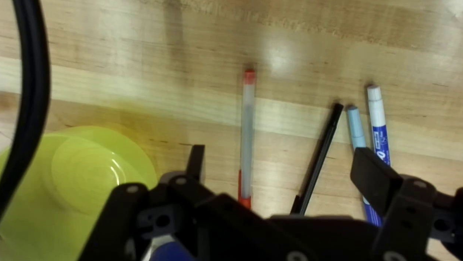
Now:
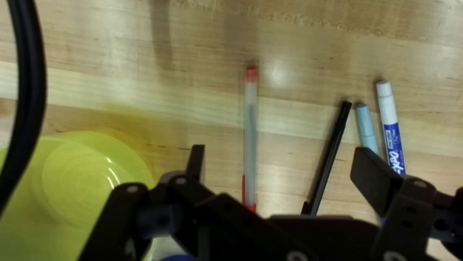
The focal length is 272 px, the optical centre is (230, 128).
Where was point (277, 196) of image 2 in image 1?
[271, 190]
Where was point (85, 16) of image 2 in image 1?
[92, 18]
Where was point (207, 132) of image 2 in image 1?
[207, 129]
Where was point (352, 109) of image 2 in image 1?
[344, 111]
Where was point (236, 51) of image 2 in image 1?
[236, 54]
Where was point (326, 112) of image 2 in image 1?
[319, 113]
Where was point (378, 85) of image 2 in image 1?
[369, 89]
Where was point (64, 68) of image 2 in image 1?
[72, 66]
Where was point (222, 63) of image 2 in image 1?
[222, 65]
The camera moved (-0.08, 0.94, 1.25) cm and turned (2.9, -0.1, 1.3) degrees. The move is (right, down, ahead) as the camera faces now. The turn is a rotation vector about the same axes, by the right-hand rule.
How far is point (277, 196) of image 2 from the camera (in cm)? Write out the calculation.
Same point in image 1: (271, 190)
Lens distortion: small
Corrected for the turn = (271, 190) rotated by (-2.9, 0.1, -1.3) degrees = (274, 204)
Parallax in y = 204 - 196 = 8 px, too small to triangulate
Depth ≈ 22.7 cm
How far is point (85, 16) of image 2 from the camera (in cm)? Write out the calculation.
Same point in image 1: (92, 18)
Lens distortion: small
Corrected for the turn = (92, 18) rotated by (-2.9, 0.1, -1.3) degrees = (93, 37)
Parallax in y = 37 - 16 = 21 px
Pixels from centre = 37 - 128 = -91 px
Depth = (focal length · move down - pixels from centre · move ahead) / parallax = (272 · 0.94 - (-91) · 1.25) / 21 = (255.68 - (-113.75)) / 21 = 369.43 / 21 = 17.6 cm
